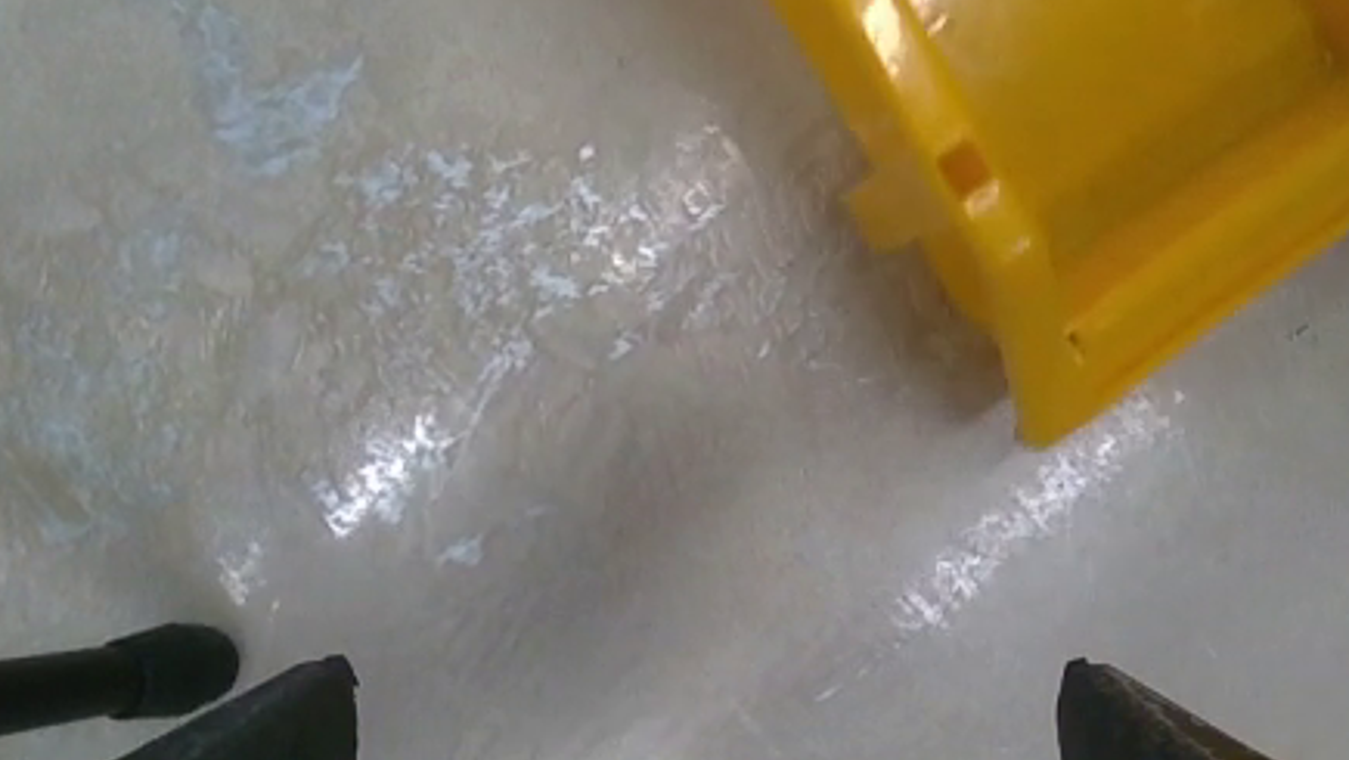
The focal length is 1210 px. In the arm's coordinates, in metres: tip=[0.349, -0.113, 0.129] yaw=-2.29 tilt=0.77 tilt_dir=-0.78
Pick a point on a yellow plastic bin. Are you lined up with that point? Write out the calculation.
Yellow plastic bin: pixel (1145, 4)
Spot straight below the gripper: (692, 561)
Error right in the image ≈ 0.095 m
Error up in the image ≈ 0.119 m
Image right, in the arm's axes = (cos(yaw), sin(yaw)) = (cos(-2.29), sin(-2.29)) = (-0.659, -0.752)
Image up, in the arm's axes = (-sin(yaw), cos(yaw)) = (0.752, -0.659)
Move = error right × image right + error up × image up = 0.095 × (-0.659, -0.752) + 0.119 × (0.752, -0.659) = (0.027, -0.150) m
Target = tip + move = (0.349, -0.113) + (0.027, -0.150) = (0.376, -0.263) m
Distance to move = √(0.027² + (-0.150)²) = 0.152 m
Lined up (within 0.02 m)? 0.152 ≥ 0.02, so no
